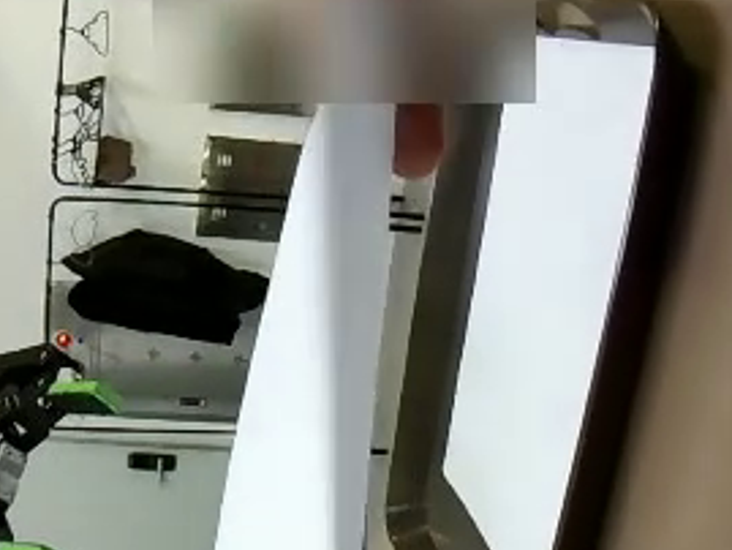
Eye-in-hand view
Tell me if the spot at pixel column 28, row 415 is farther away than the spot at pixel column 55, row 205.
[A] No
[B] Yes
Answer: [A]
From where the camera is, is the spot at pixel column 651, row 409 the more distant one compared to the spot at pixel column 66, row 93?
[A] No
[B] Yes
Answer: [A]
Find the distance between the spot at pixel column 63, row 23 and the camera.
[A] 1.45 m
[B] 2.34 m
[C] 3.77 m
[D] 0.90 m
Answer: [C]
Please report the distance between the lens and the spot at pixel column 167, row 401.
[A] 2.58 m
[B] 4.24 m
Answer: [B]
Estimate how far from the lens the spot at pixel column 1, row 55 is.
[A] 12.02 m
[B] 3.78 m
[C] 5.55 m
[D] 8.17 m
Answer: [B]
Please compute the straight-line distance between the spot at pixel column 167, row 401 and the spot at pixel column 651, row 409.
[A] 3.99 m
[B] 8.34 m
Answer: [A]
